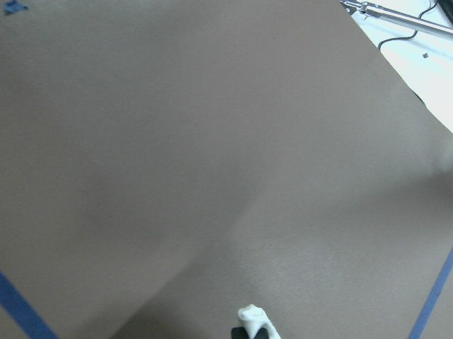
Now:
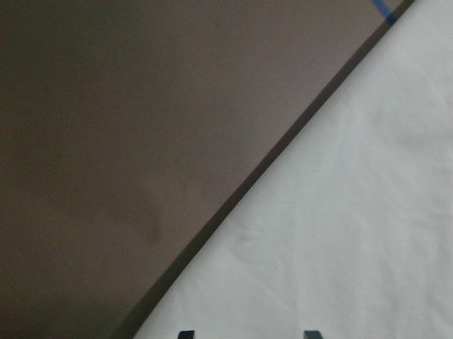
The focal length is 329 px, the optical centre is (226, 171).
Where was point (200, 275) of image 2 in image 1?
out of view
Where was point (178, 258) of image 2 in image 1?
out of view
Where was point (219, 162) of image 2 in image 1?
out of view
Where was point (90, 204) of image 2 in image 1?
out of view
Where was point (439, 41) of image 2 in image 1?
out of view
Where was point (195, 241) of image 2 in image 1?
out of view
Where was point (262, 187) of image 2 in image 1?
out of view
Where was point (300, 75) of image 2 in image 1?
out of view
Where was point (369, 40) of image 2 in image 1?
out of view
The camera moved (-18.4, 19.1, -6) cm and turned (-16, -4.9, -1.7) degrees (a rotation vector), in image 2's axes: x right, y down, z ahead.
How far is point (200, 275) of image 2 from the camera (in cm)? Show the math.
Match in image 1: out of view, so can't triangulate
Depth by eye: about 22.3 cm
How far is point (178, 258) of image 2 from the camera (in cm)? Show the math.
Match in image 1: out of view, so can't triangulate
Depth by eye: about 22.2 cm
